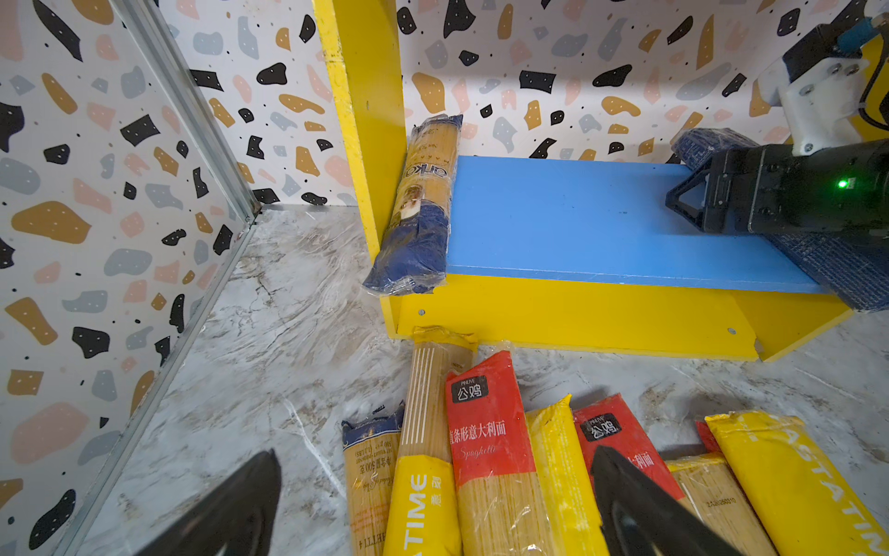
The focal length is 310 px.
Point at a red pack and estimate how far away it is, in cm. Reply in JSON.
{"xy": [483, 398], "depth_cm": 30.7}
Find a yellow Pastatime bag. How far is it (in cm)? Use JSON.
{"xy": [575, 522], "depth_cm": 26.1}
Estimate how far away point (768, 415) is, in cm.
31.7
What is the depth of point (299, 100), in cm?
48.5
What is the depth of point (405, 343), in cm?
42.9
